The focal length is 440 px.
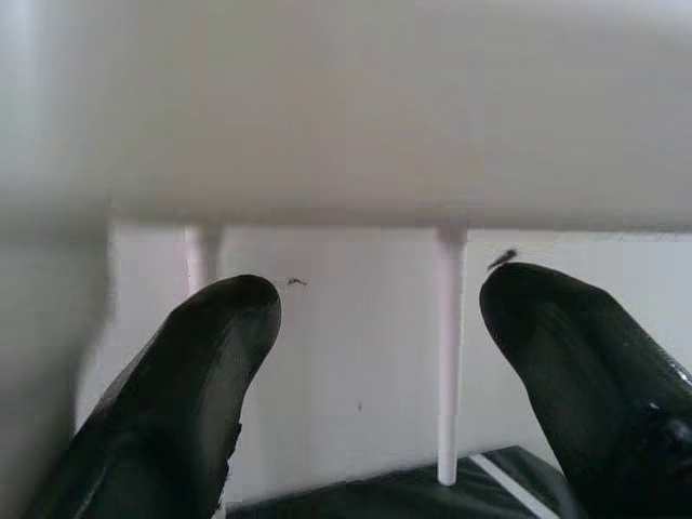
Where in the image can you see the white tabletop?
[346, 108]

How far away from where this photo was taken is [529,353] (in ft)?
0.26

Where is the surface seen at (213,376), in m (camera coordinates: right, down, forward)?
(-0.020, 0.018, 0.065)

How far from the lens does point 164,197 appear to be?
0.300 feet

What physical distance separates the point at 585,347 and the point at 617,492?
1.9 centimetres

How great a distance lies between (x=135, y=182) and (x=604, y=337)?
3.49 inches

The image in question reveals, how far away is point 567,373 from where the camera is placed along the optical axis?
0.222 feet

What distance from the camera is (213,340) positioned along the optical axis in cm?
6.7

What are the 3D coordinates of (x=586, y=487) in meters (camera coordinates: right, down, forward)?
(0.034, 0.033, 0.063)

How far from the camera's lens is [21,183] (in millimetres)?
88

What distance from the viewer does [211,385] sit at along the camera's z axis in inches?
2.55

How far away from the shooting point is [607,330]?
6.4 cm

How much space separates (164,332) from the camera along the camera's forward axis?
64 mm
